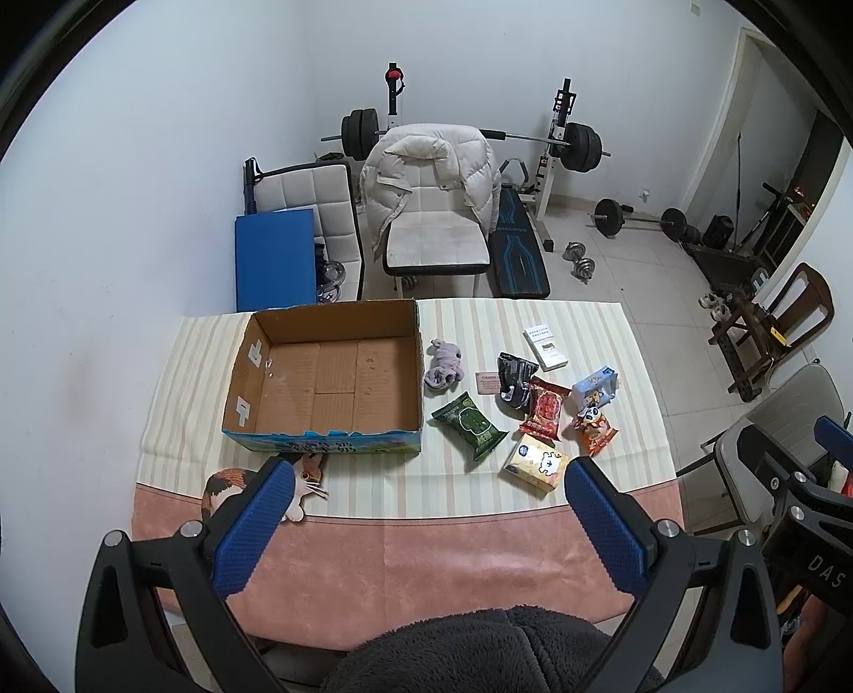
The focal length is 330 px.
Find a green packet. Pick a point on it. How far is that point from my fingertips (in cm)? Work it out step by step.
Where the fingertips would meet: pixel (430, 447), depth ≈ 13.1 cm
Green packet: pixel (469, 425), depth ≈ 54.3 cm
Forward = object depth - fingertip depth = 54.3 - 13.1 = 41.2 cm
Right of the fingertips ≈ 6.5 cm
Down from the fingertips ≈ 7.2 cm
Straight-line distance = sqrt(forward^2 + right^2 + down^2) = sqrt(41.2^2 + 6.5^2 + 7.2^2) = 42.3 cm
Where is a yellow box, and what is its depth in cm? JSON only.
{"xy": [535, 462], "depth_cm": 50.6}
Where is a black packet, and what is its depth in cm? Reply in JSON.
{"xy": [512, 380], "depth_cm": 60.1}
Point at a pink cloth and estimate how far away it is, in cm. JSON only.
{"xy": [400, 555], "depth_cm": 44.5}
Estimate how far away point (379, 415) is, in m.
0.560
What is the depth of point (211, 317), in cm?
68.1
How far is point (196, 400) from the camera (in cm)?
56.5
